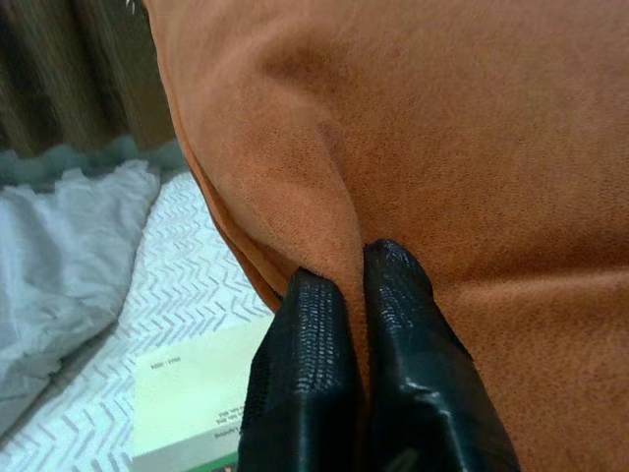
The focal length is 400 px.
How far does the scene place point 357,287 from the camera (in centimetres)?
7.4

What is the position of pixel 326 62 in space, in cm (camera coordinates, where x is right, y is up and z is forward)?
(0.3, 4.8, 11.0)

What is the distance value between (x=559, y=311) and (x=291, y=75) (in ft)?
0.298

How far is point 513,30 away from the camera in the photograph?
112 mm

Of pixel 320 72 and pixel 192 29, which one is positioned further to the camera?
pixel 192 29

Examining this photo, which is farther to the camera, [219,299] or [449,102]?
[219,299]

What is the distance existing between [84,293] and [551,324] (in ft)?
2.163

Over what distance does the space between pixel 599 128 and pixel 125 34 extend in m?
0.961

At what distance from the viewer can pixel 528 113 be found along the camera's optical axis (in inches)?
4.27

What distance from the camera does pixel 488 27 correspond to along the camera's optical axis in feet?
0.368

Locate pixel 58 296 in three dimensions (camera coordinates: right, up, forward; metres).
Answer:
(-0.386, -0.090, 0.588)

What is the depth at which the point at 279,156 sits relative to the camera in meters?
0.094

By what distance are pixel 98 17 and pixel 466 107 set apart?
0.944 meters

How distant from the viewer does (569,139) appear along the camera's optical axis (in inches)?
4.18

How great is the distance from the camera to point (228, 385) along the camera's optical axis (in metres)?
0.467

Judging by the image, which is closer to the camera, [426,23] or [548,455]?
[548,455]

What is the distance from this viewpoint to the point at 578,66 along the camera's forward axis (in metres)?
0.112

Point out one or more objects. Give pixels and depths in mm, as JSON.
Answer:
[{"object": "paper label", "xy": [187, 394], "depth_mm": 462}]
